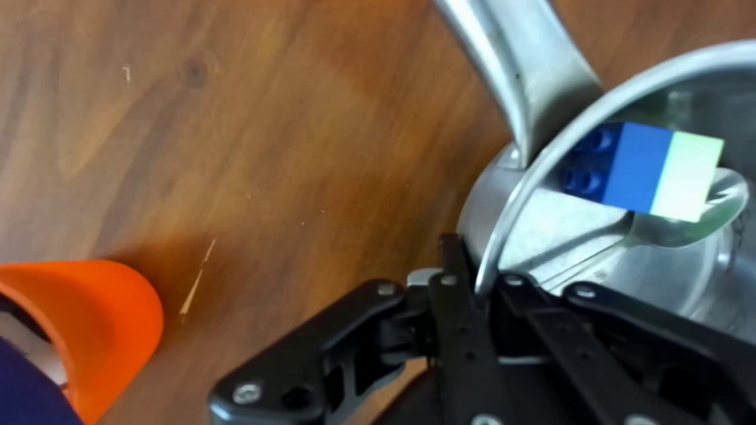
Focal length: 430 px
- Which side of centre would the orange cup appear on in a copy of this photo wrongly mirrored left-to-right twice, right or left?
- Left
- If the picture were reflected across its vertical centre line, is the long handle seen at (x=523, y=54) then to the right or left of the light green block seen at (x=691, y=161)?
- Right
- Would cropping away the left half of the photo leave the orange cup in it?
- No
- Viewing this photo on a small screen that starts at the top and scrolls down, which of the orange cup or the long handle comes into view last?
- The orange cup
